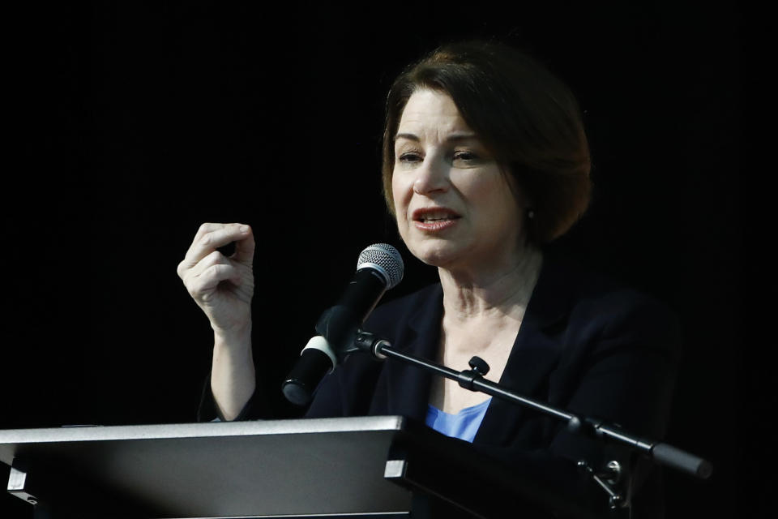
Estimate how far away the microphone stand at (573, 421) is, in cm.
670.7
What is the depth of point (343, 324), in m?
6.83
